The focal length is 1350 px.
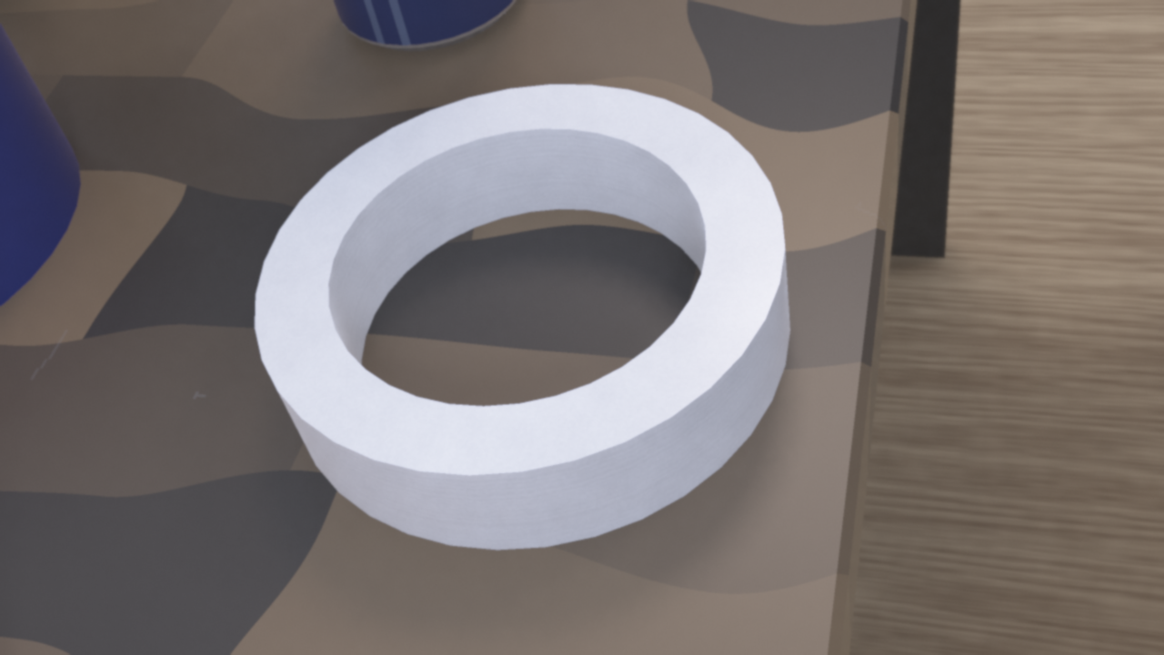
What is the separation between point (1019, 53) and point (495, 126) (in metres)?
1.173

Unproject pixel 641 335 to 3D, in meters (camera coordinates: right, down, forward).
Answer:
(0.012, 0.002, 0.280)

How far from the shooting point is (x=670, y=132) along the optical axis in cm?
28.4

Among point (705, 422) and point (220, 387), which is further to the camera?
point (220, 387)

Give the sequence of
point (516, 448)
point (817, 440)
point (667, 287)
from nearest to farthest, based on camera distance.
point (516, 448), point (817, 440), point (667, 287)

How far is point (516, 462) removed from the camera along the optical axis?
0.765ft

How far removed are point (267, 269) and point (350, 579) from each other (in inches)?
2.64

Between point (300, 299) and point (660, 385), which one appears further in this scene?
point (300, 299)

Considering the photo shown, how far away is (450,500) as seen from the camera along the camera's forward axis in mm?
241

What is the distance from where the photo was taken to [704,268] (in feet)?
0.842

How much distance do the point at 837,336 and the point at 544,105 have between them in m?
0.082

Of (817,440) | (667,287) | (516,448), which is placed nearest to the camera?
(516,448)

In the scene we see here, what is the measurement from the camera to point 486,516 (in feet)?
0.795

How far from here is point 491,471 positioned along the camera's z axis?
0.763 feet

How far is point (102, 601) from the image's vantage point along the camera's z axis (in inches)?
10.11

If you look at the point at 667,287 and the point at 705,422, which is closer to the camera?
the point at 705,422

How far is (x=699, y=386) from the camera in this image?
238 mm

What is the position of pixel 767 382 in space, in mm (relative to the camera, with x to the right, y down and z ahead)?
(35, 11, 258)

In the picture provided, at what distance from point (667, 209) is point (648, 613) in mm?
93

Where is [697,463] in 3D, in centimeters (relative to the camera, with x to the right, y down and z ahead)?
(2.1, 2.5, 24.9)

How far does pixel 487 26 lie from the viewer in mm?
358

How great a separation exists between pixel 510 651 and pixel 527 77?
162 mm
